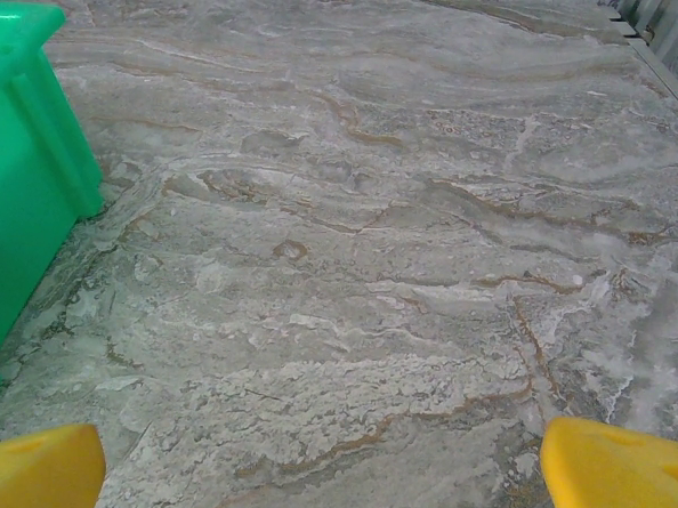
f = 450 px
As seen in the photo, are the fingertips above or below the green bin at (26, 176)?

below

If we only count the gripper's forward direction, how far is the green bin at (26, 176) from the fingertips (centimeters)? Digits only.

9.6

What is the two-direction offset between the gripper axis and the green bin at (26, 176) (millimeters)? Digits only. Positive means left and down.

110, -35

